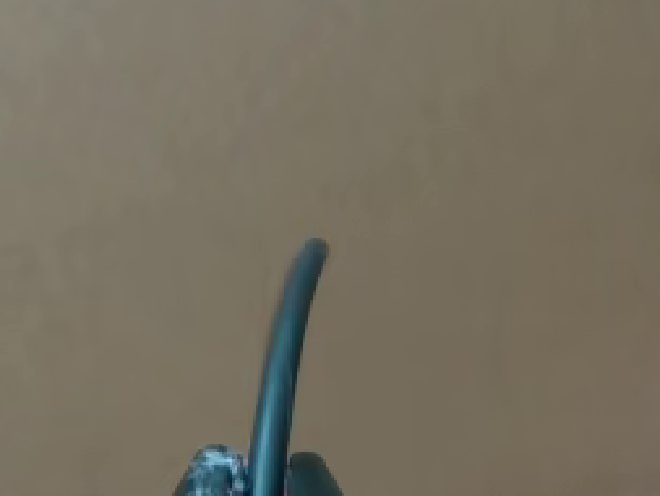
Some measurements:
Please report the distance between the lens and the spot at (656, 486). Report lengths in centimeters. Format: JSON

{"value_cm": 66.3}

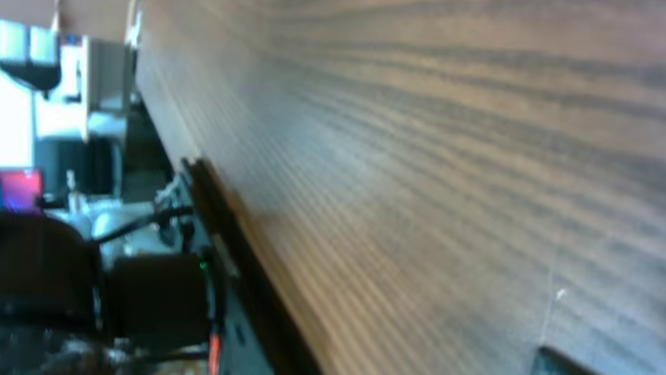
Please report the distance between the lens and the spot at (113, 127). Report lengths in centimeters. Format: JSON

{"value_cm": 322.4}

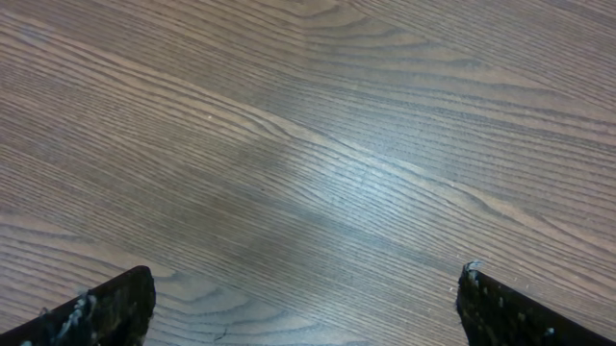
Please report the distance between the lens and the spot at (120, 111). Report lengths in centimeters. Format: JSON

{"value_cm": 27.9}

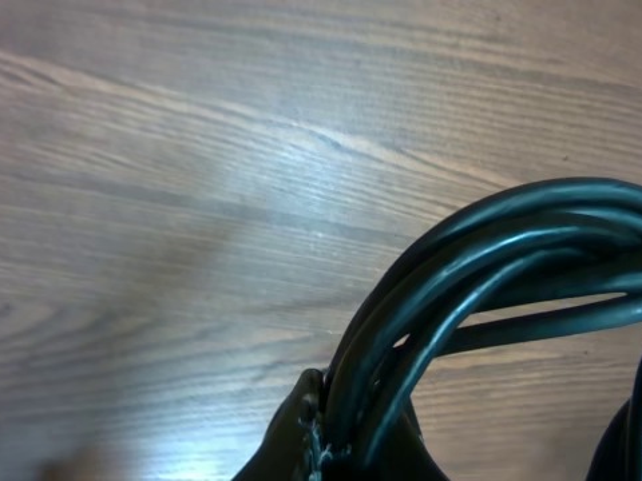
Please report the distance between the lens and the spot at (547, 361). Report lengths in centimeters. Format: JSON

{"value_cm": 41.6}

